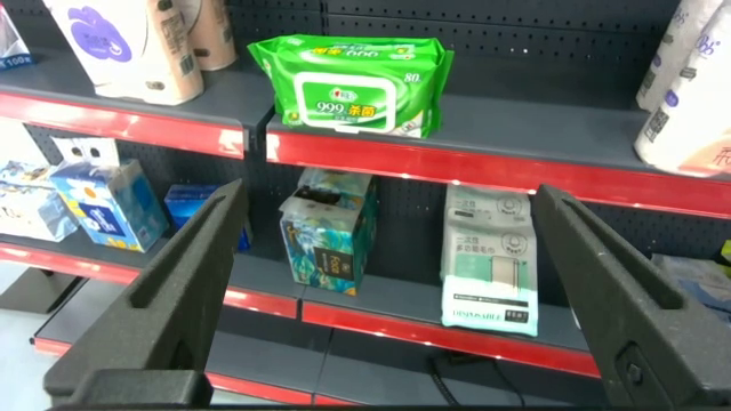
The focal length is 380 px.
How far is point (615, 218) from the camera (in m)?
0.79
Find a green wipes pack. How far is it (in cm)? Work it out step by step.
Position in the image: (347, 85)
Endpoints: (271, 84), (442, 88)
Apparent size = sqrt((442 - 271)^2 + (88 - 84)^2) = 171 px
Physical size: about 19.4 cm
Depth = focal length * physical size / apparent size = 380 * 19.4 / 171 = 43.1 cm
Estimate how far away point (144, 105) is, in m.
0.49
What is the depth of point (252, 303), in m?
0.74
